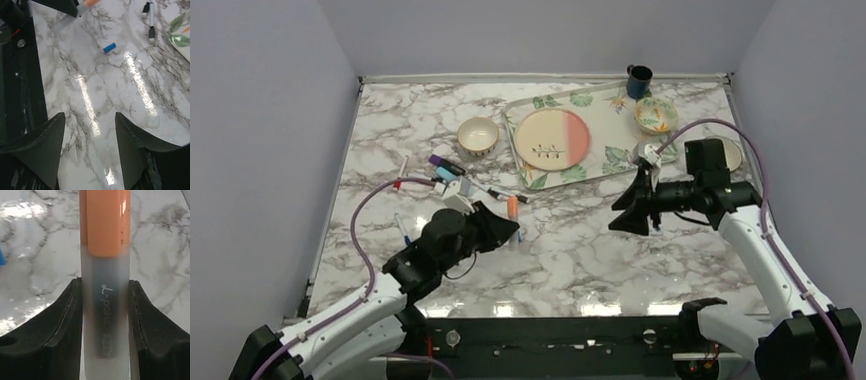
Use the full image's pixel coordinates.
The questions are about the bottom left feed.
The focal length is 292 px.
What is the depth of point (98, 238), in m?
0.13
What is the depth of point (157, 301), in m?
0.40
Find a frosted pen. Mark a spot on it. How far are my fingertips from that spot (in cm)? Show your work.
Where the fingertips would meet: at (107, 287), depth ≈ 14.9 cm
Frosted pen: at (104, 354), depth ≈ 14.5 cm
Forward = object depth - fingertip depth = 14.5 - 14.9 = -0.4 cm
Right of the fingertips ≈ -0.1 cm
Down from the fingertips ≈ 3.3 cm
Total distance = √(forward² + right² + down²) = √((-0.4)² + (-0.1)² + 3.3²) = 3.3 cm
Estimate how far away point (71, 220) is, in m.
0.30
